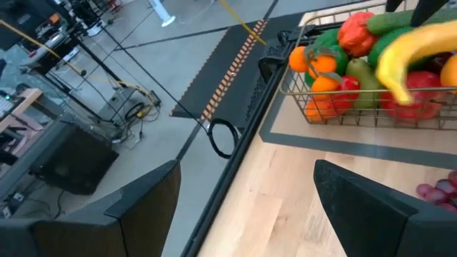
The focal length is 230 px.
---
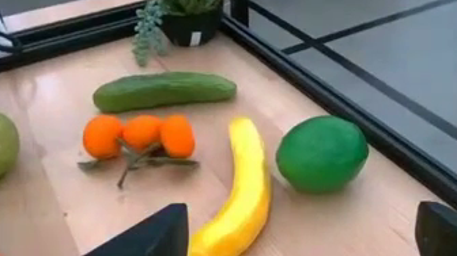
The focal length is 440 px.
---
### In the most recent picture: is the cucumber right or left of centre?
left

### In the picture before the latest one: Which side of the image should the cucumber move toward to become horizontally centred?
left

